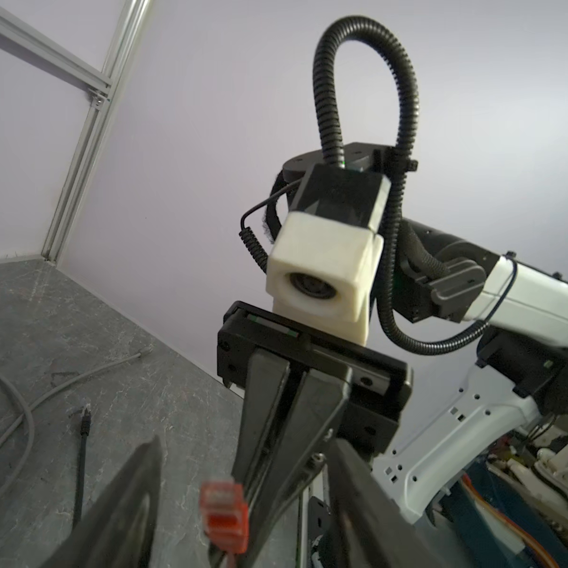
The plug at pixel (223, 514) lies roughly 14 mm from the fingertips.
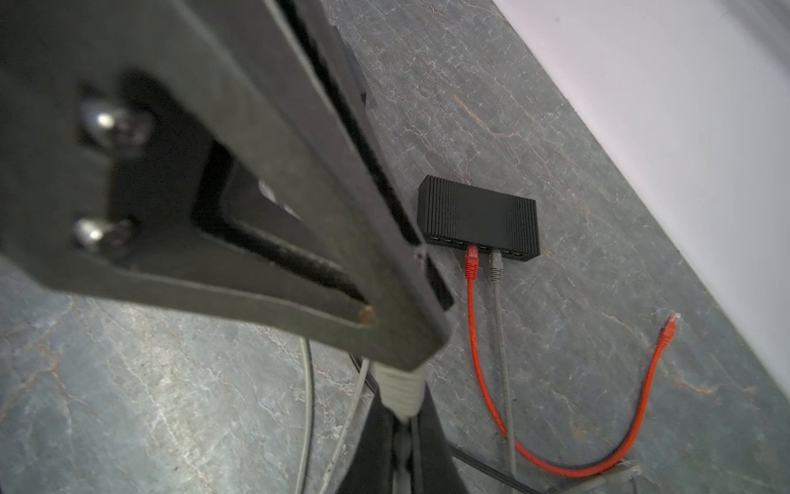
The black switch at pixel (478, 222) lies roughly 239 mm from the fingertips.
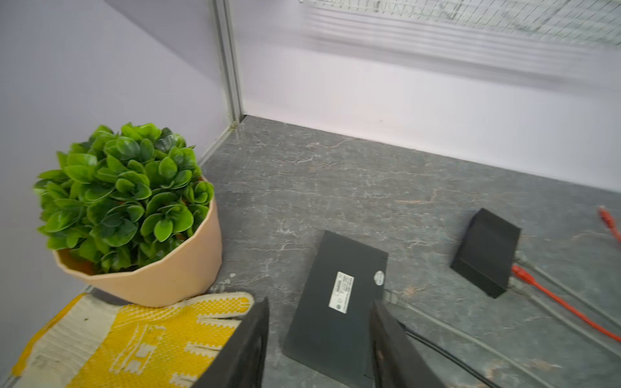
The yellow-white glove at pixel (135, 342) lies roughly 272 mm from the fingertips.
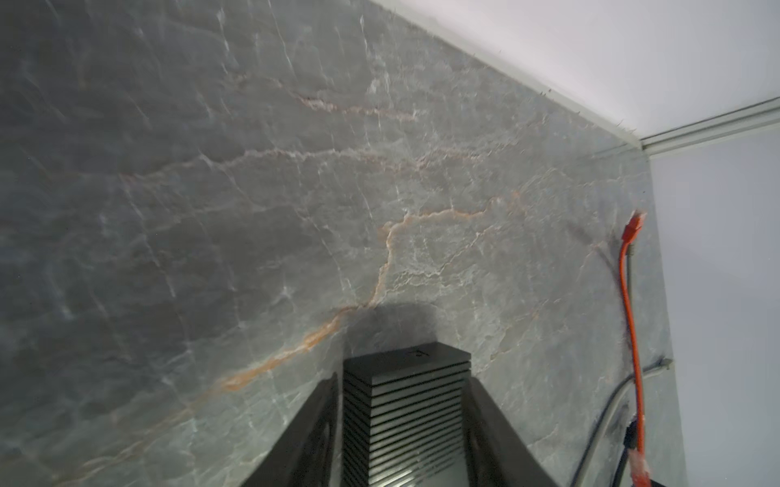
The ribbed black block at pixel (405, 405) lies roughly 38 mm from the fingertips.
